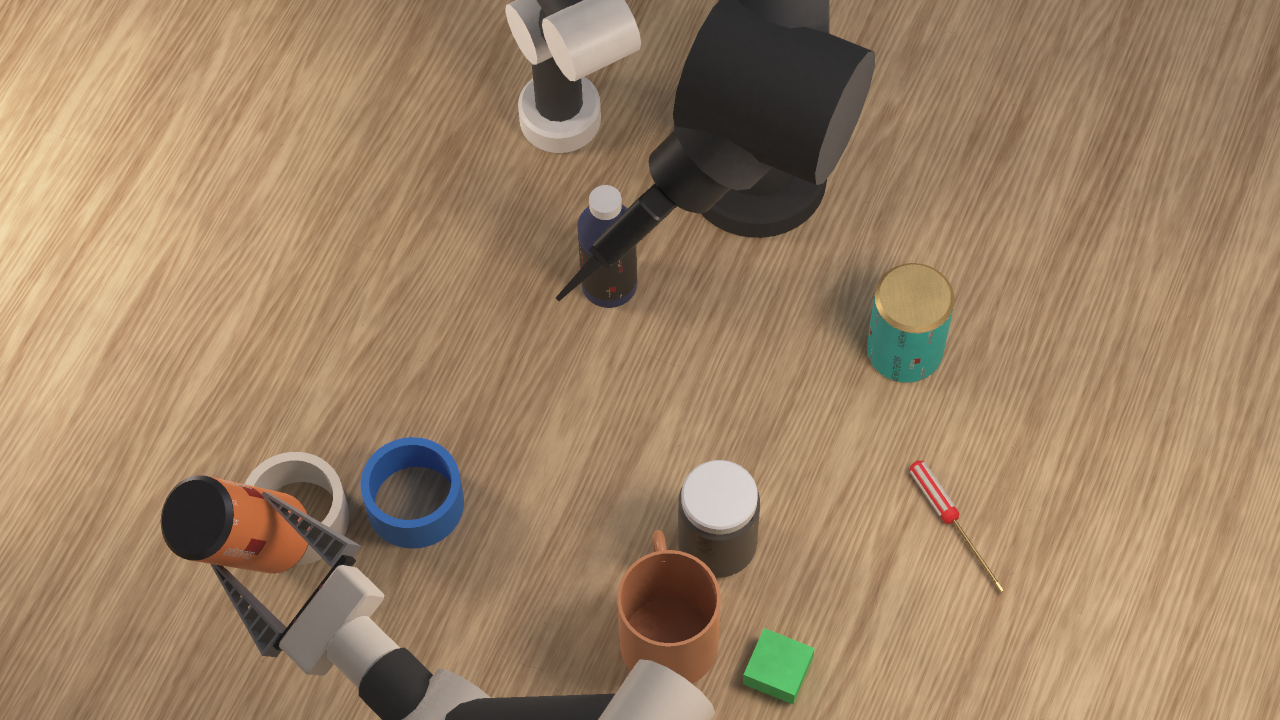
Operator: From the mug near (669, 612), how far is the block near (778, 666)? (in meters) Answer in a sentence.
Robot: In the real scene, the mug near (669, 612) and the block near (778, 666) are separated by 0.12 meters, point to point.
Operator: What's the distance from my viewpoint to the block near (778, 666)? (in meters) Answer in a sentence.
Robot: The z-distance from the camera to the block near (778, 666) is 2.12 meters.
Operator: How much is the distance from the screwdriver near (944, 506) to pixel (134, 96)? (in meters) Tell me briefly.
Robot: From the screwdriver near (944, 506) to pixel (134, 96) it is 0.93 meters.
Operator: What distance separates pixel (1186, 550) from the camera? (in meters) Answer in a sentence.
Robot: In this image, the depth of pixel (1186, 550) is roughly 2.19 meters.
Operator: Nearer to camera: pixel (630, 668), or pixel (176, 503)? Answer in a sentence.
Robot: In this photo, of pixel (630, 668) and pixel (176, 503), the one closer to the camera is pixel (176, 503).
